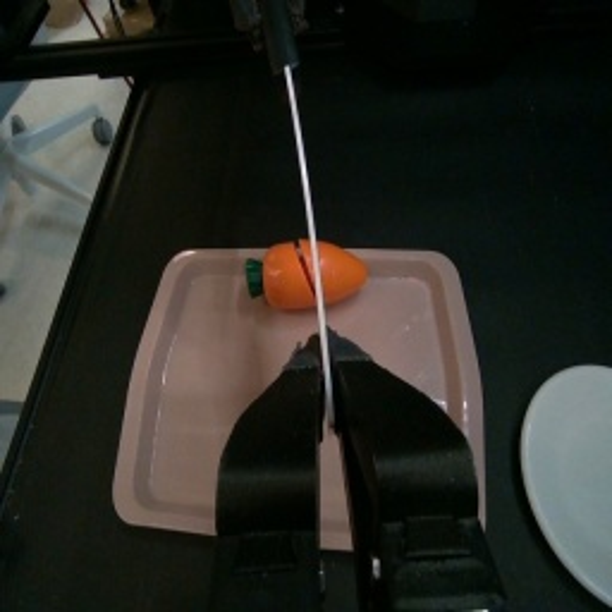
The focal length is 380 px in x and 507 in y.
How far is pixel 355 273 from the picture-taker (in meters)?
0.268

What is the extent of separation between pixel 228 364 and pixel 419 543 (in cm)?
21.8

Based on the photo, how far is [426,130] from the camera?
0.356m

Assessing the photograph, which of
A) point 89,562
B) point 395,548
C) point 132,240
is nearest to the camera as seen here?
point 395,548

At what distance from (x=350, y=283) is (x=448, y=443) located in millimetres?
193

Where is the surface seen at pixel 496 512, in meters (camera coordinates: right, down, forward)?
(0.110, 0.092, 0.218)

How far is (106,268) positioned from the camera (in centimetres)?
32.7

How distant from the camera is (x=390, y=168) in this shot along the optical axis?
33.7 centimetres

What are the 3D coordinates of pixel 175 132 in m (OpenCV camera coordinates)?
(-0.141, -0.137, 0.398)

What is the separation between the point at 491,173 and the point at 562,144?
0.248ft

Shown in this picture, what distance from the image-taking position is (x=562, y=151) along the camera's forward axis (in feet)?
1.091

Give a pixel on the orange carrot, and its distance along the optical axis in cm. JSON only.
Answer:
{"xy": [335, 276], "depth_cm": 26.4}

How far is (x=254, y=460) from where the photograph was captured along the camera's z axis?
7.4 cm

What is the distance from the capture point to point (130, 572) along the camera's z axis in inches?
9.06

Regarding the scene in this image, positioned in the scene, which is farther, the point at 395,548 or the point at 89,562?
the point at 89,562

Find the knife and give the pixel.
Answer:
[304,168]

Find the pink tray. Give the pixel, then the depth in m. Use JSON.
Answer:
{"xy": [192, 409], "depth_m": 0.261}

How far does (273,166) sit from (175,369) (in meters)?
0.175

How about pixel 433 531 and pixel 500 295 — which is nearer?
pixel 433 531

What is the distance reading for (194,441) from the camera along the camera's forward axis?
25.2cm
